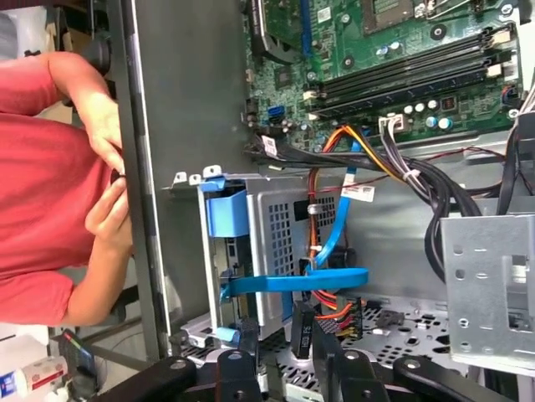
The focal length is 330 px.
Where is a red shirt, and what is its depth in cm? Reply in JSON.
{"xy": [46, 185], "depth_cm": 67.0}
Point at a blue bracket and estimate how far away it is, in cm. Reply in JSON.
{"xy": [227, 212], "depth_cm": 21.7}
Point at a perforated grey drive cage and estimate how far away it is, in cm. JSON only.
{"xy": [280, 243], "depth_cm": 24.4}
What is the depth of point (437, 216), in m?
0.191
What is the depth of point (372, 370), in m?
0.102
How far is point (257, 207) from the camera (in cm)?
22.5
